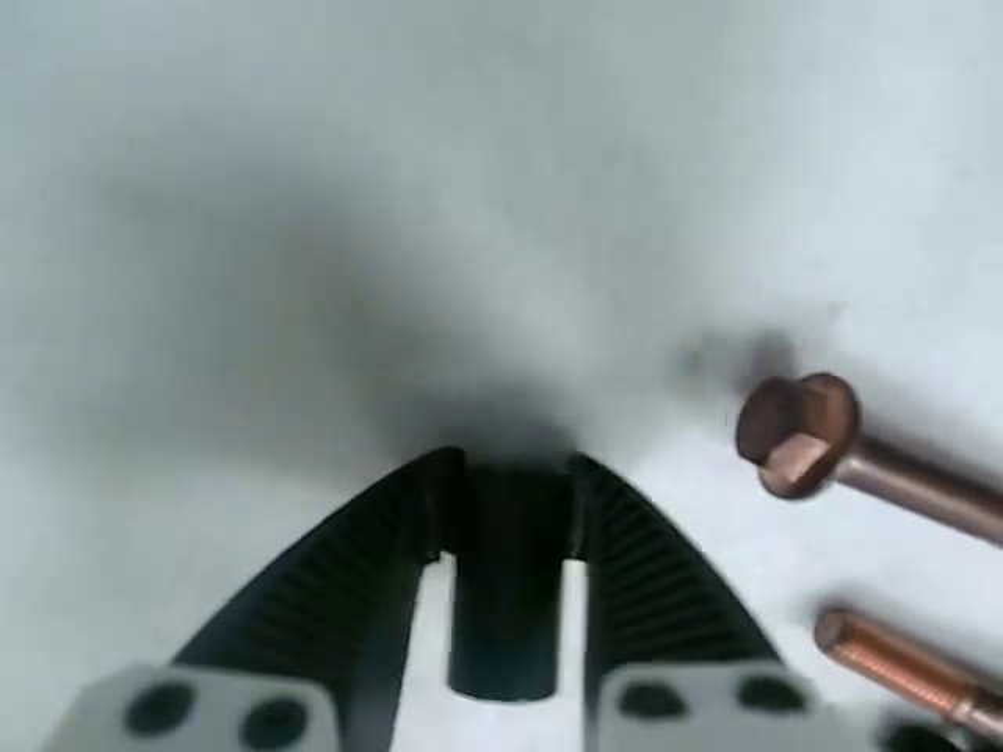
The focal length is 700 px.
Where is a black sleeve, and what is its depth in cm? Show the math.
Position in the image: (505, 602)
Opposite edges: (457, 577), (560, 588)
Size in pixels = sqrt((560 - 457)**2 + (588 - 577)**2) = 104 px
Physical size ~ 1.9 cm
Distance from the camera = focal length * physical size / size in pixels = 700 * 1.9 / 104 = 12.8 cm
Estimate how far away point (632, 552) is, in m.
0.10
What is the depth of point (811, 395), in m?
0.12
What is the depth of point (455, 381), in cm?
13.2
